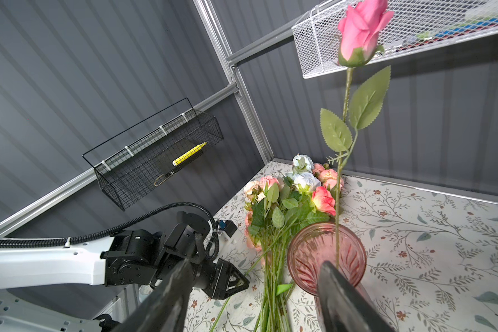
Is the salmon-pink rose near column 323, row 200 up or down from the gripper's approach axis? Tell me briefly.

Move down.

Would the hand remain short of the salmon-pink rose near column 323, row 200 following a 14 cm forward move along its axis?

yep

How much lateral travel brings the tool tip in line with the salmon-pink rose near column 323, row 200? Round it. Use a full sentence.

Relative to the jaws, the side-to-side position of the salmon-pink rose near column 323, row 200 is 19 cm to the right.

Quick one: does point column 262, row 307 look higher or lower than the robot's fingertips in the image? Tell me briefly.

Point column 262, row 307 is lower in the image.

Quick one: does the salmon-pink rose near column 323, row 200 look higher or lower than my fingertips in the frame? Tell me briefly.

In the frame, the salmon-pink rose near column 323, row 200 appears higher than the fingertips.

